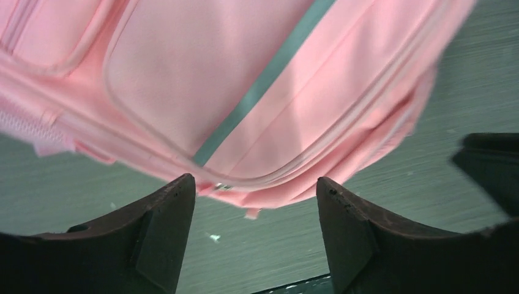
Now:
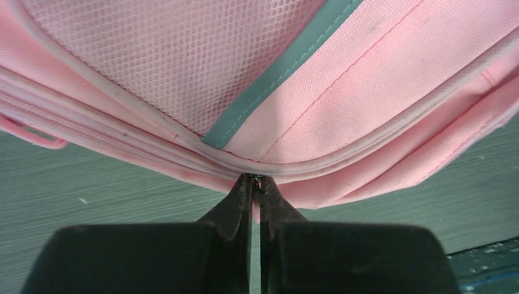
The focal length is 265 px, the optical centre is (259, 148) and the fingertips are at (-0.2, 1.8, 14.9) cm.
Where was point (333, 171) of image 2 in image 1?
[276, 185]
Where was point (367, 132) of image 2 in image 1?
[293, 157]
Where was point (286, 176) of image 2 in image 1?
[246, 184]
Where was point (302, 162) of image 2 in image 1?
[255, 178]
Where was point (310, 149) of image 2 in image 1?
[259, 169]
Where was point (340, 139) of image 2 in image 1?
[278, 162]
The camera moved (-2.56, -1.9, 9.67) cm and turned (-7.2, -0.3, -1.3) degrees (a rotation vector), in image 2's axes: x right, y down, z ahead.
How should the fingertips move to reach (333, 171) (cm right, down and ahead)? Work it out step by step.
Match in image 1: (276, 185)
Lens distortion: small
With the camera's turn undone = (276, 185) rotated by (7.2, 0.3, 1.3) degrees = (277, 152)
Parallax in x = 277 - 333 = -56 px
Pixels from centre = 277 - 259 = 18 px
Depth = (focal length × move right - pixels from centre × move ahead) / parallax = (265 × (-2.56) - 18 × 9.67) / (-56) = (-678.4 - 174.06) / (-56) = -852.46 / (-56) = 15.2 cm
Right of the camera = (x - centre x) × depth / focal length = (333 - 259) × 15.2 / 265 = 4.2 cm
Down from the camera = (y - centre y) × depth / focal length = (171 - 148) × 15.2 / 265 = 1.3 cm
Offset = (right, down, depth) - fingertips = (4.2, 1.3, 15.2) - (-0.2, 1.8, 14.9) = (4.4, -0.5, 0.3) cm
Would the fingertips close on that exact spot? maybe
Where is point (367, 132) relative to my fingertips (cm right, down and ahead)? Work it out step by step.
Match in image 1: (293, 157)
Lens distortion: small
With the camera's turn undone = (293, 157) rotated by (7.2, 0.3, 1.3) degrees = (295, 124)
Parallax in x = 295 - 367 = -72 px
Pixels from centre = 295 - 259 = 36 px
Depth = (focal length × move right - pixels from centre × move ahead) / parallax = (265 × (-2.56) - 36 × 9.67) / (-72) = (-678.4 - 348.12) / (-72) = -1026.52 / (-72) = 14.3 cm
Right of the camera = (x - centre x) × depth / focal length = (367 - 259) × 14.3 / 265 = 5.8 cm
Down from the camera = (y - centre y) × depth / focal length = (132 - 148) × 14.3 / 265 = -0.9 cm
Offset = (right, down, depth) - fingertips = (5.8, -0.9, 14.3) - (-0.2, 1.8, 14.9) = (6.0, -2.7, -0.6) cm
Would the fingertips close on that exact spot? no
